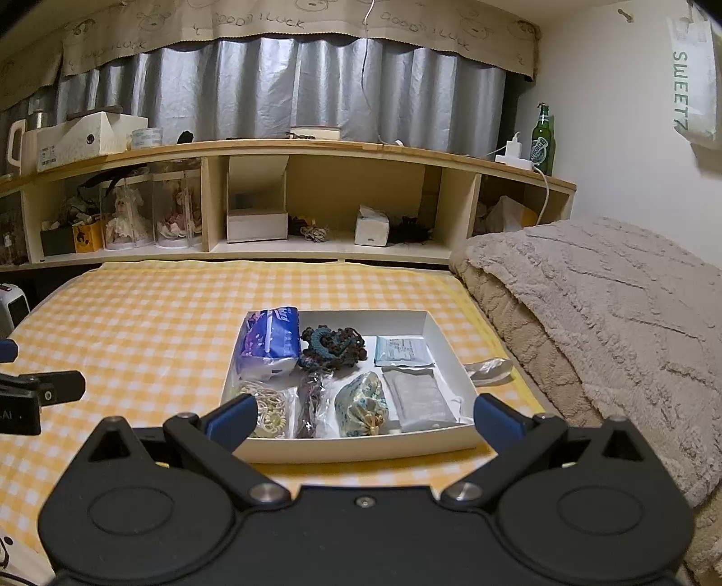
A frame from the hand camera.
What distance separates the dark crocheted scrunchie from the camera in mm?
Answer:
496
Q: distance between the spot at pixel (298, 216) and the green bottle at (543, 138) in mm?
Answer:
855
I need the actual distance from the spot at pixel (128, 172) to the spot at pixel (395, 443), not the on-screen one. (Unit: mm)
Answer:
979
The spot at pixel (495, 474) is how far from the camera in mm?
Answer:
60
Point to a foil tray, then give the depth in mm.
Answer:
Foil tray not found
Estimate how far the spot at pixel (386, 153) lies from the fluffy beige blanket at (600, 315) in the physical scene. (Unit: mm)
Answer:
597
